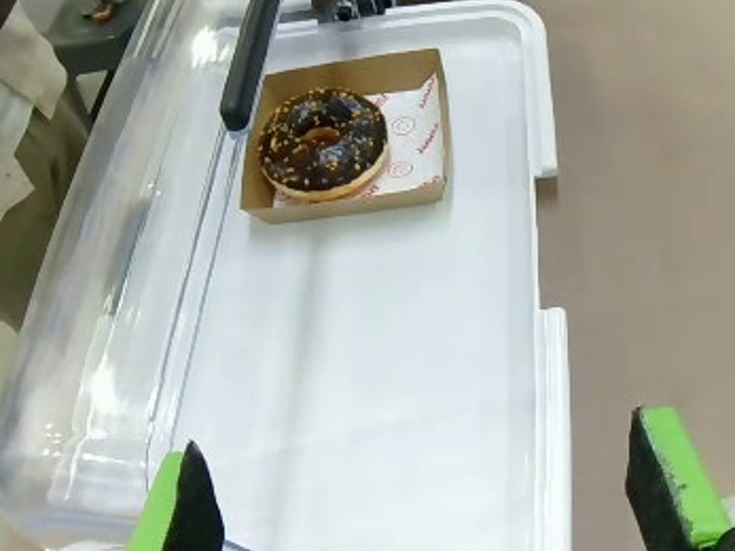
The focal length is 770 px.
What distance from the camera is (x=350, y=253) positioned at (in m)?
0.504

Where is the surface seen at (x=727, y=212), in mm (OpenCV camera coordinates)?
(236, -38, 466)

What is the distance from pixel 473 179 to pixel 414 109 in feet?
0.253

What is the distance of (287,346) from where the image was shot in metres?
0.478

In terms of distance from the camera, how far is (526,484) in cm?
40.3

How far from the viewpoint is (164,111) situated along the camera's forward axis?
0.337m

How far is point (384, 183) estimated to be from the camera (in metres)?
0.520

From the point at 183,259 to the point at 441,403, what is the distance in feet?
0.626

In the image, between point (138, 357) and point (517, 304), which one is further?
point (517, 304)

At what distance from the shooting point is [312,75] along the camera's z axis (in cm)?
56.7

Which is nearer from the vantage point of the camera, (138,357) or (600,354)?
(138,357)

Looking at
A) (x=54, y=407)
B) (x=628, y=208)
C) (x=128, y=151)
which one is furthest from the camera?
(x=628, y=208)

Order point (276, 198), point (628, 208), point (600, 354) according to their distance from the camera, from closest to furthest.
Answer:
point (600, 354), point (628, 208), point (276, 198)

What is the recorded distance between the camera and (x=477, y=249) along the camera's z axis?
19.09 inches

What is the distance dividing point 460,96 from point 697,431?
292mm

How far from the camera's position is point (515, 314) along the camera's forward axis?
456 millimetres

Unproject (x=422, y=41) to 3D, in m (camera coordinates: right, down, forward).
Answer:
(0.044, -0.183, 0.583)

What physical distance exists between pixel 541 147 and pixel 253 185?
0.650 ft

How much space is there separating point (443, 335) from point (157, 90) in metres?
0.221

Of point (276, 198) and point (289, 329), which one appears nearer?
point (289, 329)

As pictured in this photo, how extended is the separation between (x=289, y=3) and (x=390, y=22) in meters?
0.100

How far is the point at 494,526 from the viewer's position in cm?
39.5

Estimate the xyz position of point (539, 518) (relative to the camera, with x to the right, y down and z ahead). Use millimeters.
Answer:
(88, 125, 376)
